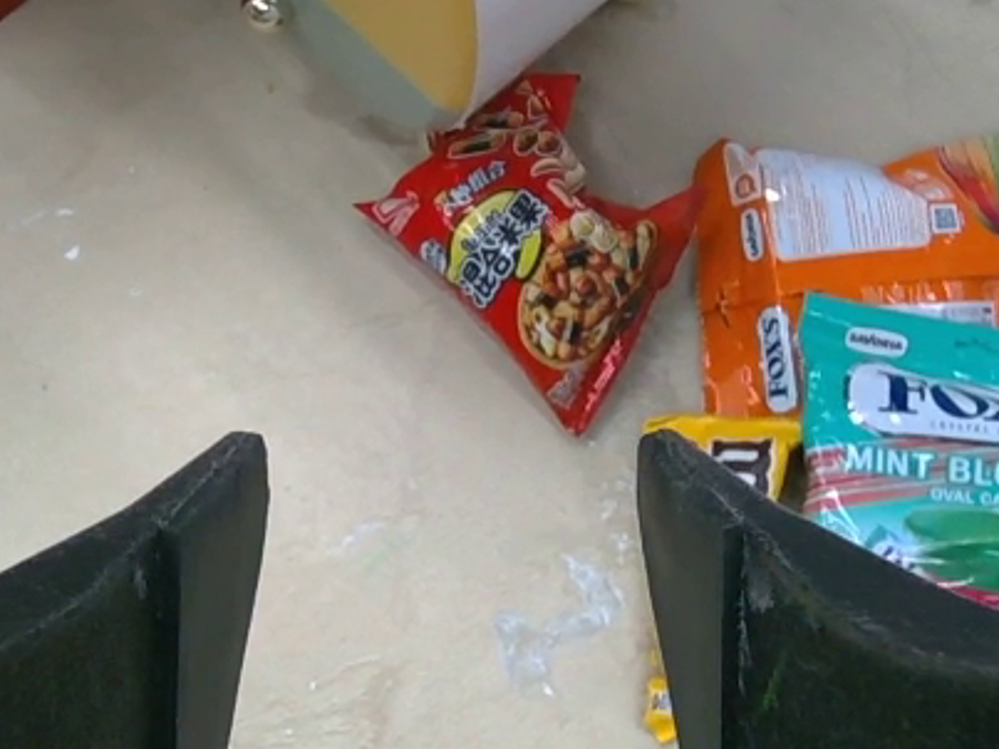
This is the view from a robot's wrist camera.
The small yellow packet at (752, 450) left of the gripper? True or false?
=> False.
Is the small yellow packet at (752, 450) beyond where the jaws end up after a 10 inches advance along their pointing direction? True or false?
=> False.
